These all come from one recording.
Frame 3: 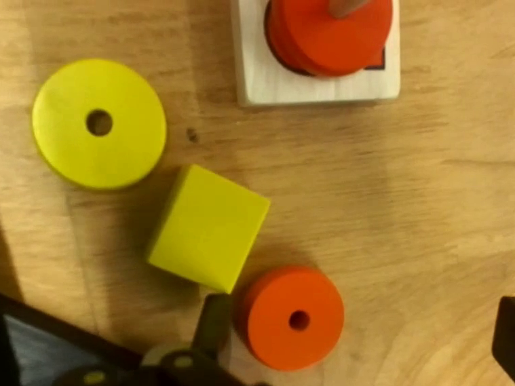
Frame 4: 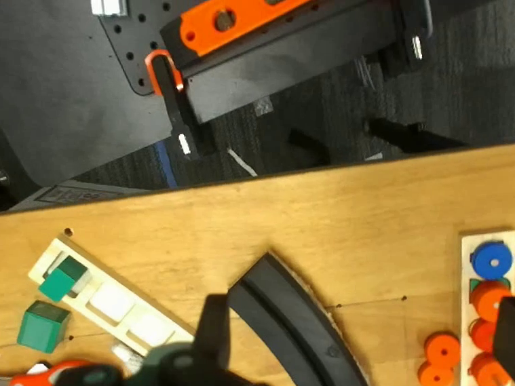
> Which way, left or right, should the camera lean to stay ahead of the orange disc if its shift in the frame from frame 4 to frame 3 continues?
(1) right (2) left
(2) left
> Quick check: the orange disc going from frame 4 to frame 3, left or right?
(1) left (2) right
(1) left
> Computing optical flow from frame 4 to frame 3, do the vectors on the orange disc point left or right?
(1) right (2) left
(2) left
